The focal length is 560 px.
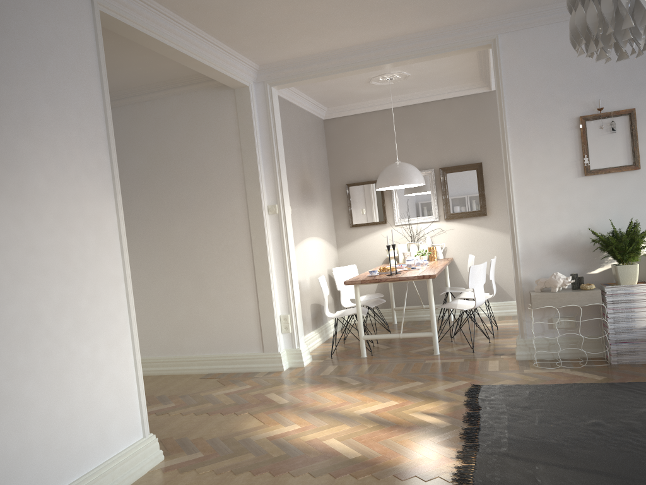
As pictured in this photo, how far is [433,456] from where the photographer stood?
2.92m

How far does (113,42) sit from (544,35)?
3.33 meters

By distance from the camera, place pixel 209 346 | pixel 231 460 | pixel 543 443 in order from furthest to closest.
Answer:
pixel 209 346 → pixel 231 460 → pixel 543 443

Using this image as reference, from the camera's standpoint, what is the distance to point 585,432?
9.85 ft

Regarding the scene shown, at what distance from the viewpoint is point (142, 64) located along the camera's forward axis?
15.4ft

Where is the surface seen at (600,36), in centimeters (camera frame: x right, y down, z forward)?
(96, -74, 192)

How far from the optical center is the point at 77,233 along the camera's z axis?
9.32ft

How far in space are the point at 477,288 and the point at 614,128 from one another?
1738mm

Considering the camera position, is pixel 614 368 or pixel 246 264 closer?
pixel 614 368

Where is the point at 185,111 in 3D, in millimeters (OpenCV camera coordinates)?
(-1299, -1323, 5294)

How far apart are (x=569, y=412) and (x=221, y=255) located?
10.7 feet

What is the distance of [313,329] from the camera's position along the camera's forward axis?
6.11 meters

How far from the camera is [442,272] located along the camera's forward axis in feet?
22.7

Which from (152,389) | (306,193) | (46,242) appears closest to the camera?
(46,242)

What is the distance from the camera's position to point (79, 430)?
273cm

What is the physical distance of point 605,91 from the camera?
4.34 meters

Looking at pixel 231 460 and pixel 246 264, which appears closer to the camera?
pixel 231 460

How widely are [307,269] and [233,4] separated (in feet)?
10.0

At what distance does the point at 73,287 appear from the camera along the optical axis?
110 inches

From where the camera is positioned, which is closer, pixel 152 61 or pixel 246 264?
pixel 152 61

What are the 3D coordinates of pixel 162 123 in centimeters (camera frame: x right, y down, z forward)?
(-154, -123, 538)

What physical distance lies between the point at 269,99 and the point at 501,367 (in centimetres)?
310

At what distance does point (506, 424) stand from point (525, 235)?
1.87 meters
